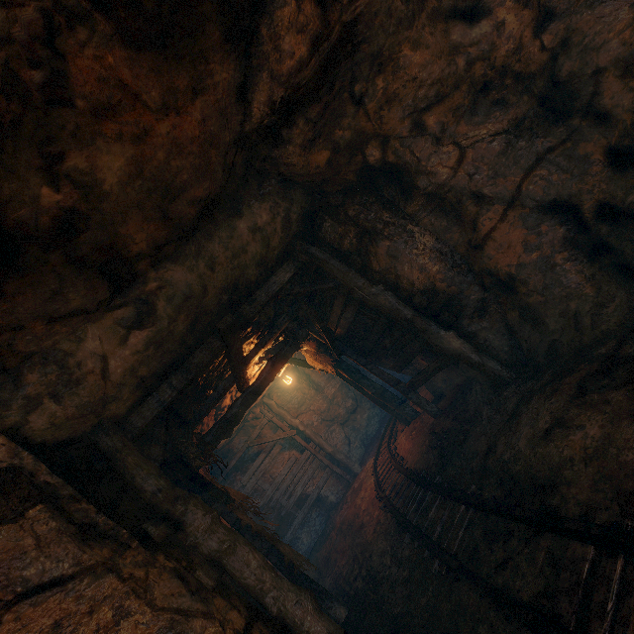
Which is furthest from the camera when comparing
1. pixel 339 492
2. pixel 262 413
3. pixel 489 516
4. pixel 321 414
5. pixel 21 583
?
pixel 321 414

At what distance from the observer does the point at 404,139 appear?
4.77 meters

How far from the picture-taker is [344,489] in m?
11.5

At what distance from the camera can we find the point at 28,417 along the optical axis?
3361 millimetres

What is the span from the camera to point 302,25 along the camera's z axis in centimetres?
342

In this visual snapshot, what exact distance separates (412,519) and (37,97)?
6.64m

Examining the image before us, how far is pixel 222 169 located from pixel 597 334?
4978 mm

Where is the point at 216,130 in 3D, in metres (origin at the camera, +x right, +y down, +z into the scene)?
(-1.11, -2.06, 3.49)

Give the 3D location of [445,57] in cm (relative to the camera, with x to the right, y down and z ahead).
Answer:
(166, -335, 410)

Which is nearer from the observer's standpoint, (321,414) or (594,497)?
(594,497)

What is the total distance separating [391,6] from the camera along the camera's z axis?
147 inches

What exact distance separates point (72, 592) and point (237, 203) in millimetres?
4780

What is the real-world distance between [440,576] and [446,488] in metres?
1.08

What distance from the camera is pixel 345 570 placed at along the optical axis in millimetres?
7039

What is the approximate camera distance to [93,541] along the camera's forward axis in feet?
10.5

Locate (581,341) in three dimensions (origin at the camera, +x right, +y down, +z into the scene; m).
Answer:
(3.32, 0.30, 3.98)

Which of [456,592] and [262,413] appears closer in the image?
[456,592]

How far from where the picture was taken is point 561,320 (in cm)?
426

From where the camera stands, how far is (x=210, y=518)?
365 cm

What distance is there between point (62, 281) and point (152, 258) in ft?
3.44

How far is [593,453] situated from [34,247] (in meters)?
5.13

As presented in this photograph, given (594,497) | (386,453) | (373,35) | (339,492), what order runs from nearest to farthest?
(594,497) → (373,35) → (386,453) → (339,492)
